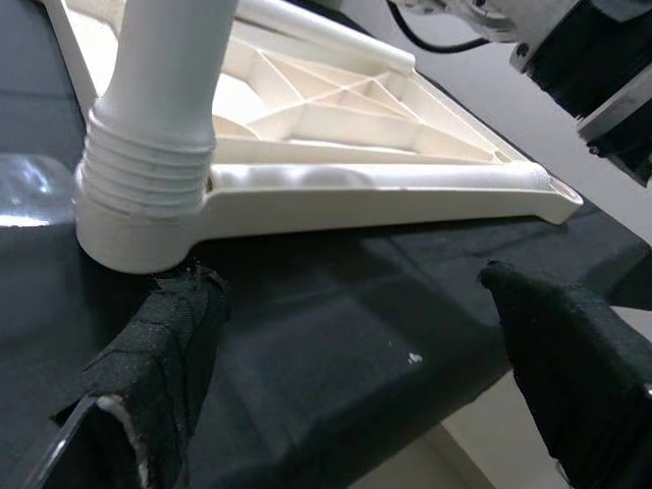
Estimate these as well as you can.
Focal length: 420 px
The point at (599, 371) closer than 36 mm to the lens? No.
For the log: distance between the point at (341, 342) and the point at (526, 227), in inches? 11.9 in.
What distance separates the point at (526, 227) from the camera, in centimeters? 42.8 cm.
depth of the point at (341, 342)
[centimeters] 20.8 cm.
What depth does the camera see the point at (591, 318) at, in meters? 0.071 m.
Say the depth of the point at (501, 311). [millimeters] 96 mm.
